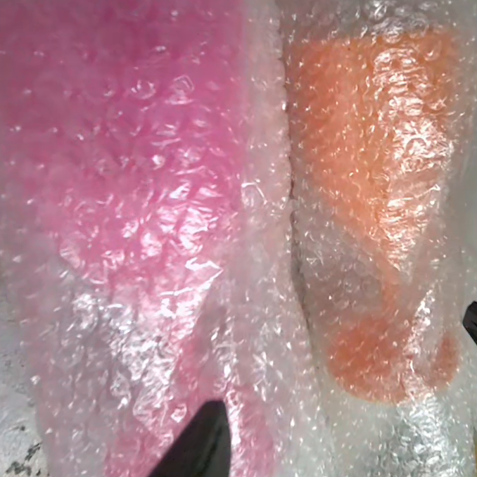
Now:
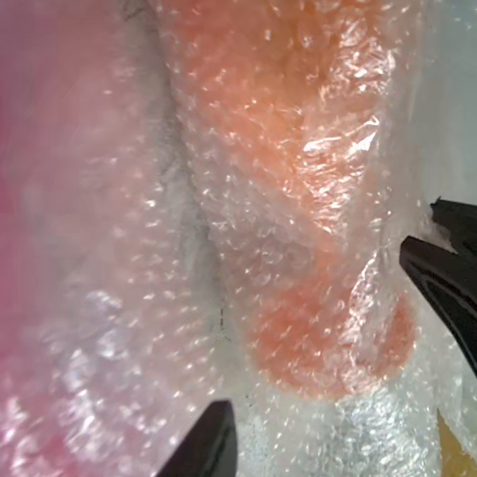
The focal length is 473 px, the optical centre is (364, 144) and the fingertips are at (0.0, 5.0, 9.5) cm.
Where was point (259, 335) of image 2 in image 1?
[337, 349]
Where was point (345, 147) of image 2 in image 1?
[415, 205]
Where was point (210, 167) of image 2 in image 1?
[314, 215]
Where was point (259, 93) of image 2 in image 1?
[360, 165]
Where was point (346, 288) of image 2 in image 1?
[410, 311]
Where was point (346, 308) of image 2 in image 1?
[409, 326]
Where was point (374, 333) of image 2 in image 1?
[429, 351]
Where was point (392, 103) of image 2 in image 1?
[449, 176]
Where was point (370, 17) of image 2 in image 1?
[439, 119]
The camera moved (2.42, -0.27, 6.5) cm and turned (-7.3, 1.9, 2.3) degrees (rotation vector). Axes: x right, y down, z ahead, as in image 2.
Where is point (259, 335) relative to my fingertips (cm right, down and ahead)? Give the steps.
In image 1: (337, 349)
Lens distortion: small
With the camera's turn undone = (337, 349) rotated by (7.3, -1.9, -2.3) degrees = (330, 282)
Shift in x = 330 - 259 = 71 px
Pixels from centre = 330 - 364 = -34 px
Depth = (focal length · move right - pixels from centre · move ahead) / shift = (473 · 2.42 - (-34) · 6.5) / 71 = (1144.66 - (-221)) / 71 = 1365.66 / 71 = 19.2 cm
Right of the camera ≈ -4.2 cm
Down from the camera ≈ 7.2 cm
From the fingertips = (right, down, depth) - fingertips = (-4.2, 7.2, 19.2) - (0.0, 5.0, 9.5) = (-4.2, 2.2, 9.7) cm
Would the fingertips close on that exact spot? no
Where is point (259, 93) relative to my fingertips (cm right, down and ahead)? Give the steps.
In image 1: (360, 165)
Lens distortion: small
With the camera's turn undone = (360, 165) rotated by (7.3, -1.9, -2.3) degrees = (344, 105)
Shift in x = 344 - 259 = 85 px
Pixels from centre = 344 - 364 = -20 px
Depth = (focal length · move right - pixels from centre · move ahead) / shift = (473 · 2.42 - (-20) · 6.5) / 85 = (1144.66 - (-130)) / 85 = 1274.66 / 85 = 15.0 cm
Right of the camera = (x - centre x) · depth / focal length = (259 - 364) · 15.0 / 473 = -3.3 cm
Down from the camera = (y - centre y) · depth / focal length = (93 - 144) · 15.0 / 473 = -1.6 cm
From the fingertips = (right, down, depth) - fingertips = (-3.3, -1.6, 15.0) - (0.0, 5.0, 9.5) = (-3.3, -6.6, 5.5) cm
Would the fingertips close on that exact spot? no
